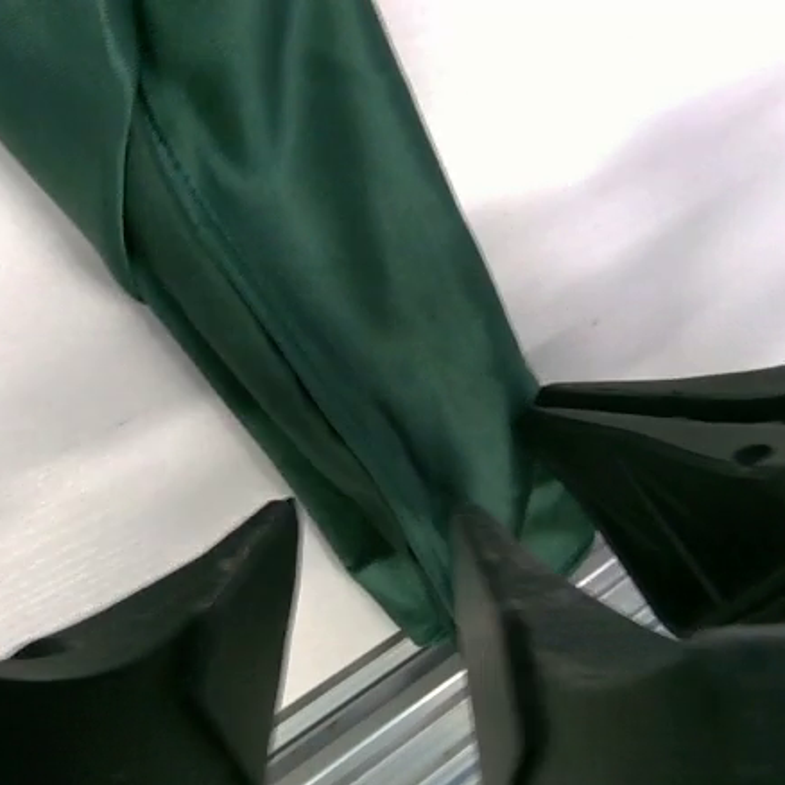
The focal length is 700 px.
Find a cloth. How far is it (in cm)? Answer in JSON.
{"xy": [235, 147], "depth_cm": 16.4}
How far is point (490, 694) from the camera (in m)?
0.089
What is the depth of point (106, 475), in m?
0.193
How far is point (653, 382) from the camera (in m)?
0.206
